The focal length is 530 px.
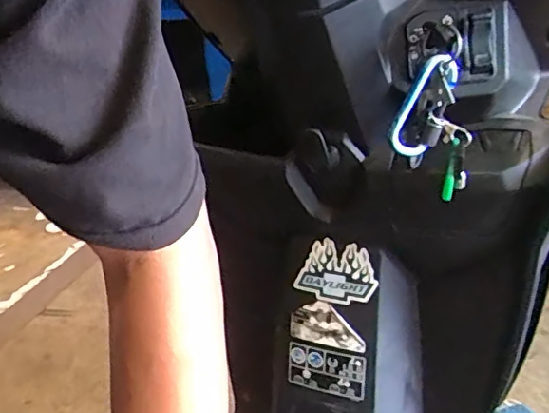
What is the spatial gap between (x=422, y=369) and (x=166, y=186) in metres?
0.415

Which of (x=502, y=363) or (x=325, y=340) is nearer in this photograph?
(x=502, y=363)

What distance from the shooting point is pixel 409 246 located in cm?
47.8

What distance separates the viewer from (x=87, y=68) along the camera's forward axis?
0.219 metres

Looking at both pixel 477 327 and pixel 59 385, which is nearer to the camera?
pixel 477 327

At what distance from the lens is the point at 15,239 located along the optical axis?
79.46 inches

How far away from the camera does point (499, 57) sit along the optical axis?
425 millimetres

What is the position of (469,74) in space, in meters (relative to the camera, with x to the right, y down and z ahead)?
(0.153, -0.103, 0.418)

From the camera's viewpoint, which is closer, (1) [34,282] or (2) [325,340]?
(2) [325,340]

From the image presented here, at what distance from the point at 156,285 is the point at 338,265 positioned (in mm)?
277

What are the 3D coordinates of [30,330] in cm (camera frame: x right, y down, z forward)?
(-67.7, 34.4, 147.9)

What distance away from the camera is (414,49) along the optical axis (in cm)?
41.4

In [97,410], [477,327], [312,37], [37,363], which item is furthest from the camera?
[37,363]

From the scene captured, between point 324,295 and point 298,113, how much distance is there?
20.3 cm

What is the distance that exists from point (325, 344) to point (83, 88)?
395 mm

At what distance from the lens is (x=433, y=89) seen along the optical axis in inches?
15.94

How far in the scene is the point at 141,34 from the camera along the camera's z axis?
0.753ft

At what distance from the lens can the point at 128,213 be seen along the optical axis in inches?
9.87

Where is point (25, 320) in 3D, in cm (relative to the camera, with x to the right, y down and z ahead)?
(-71.4, 32.5, 152.6)

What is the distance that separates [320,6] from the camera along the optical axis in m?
0.366

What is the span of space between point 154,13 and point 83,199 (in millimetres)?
88

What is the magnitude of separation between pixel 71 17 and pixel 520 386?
3.842ft

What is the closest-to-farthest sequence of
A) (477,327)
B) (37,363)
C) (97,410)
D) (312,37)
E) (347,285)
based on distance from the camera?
(312,37) → (477,327) → (347,285) → (97,410) → (37,363)
